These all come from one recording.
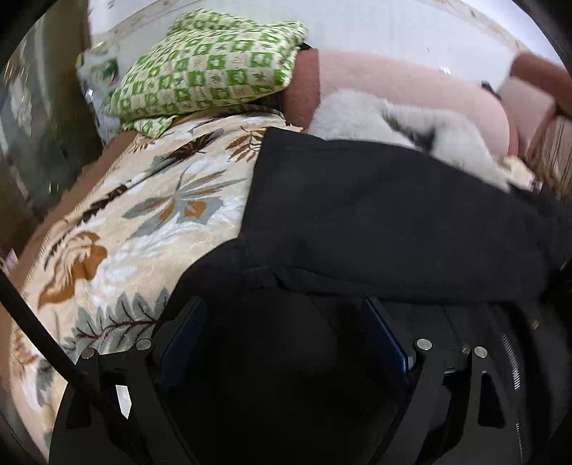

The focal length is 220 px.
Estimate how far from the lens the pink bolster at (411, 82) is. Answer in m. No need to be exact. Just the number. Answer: 0.38
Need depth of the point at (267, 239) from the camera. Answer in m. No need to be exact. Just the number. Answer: 0.15
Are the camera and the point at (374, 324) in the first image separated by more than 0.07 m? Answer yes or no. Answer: Yes.
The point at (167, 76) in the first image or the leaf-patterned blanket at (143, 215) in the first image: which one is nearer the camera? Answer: leaf-patterned blanket at (143, 215) in the first image
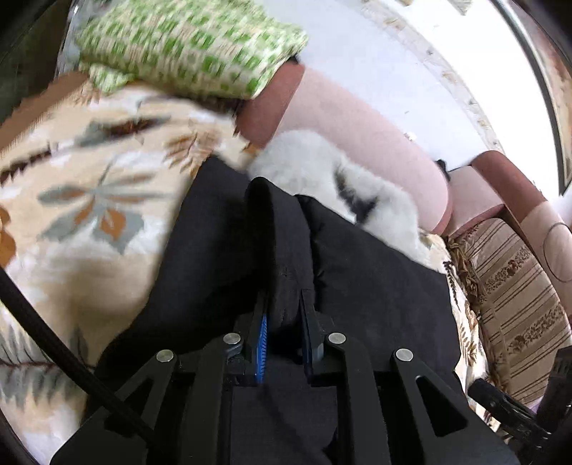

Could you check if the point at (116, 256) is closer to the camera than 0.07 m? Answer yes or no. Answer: No.
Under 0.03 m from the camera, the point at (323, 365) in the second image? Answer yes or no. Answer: No.
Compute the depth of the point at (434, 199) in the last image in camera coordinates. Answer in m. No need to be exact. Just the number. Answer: 0.60
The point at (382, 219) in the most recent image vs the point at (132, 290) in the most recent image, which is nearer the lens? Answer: point at (132, 290) in the most recent image
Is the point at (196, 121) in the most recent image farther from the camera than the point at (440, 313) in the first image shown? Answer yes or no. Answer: Yes.
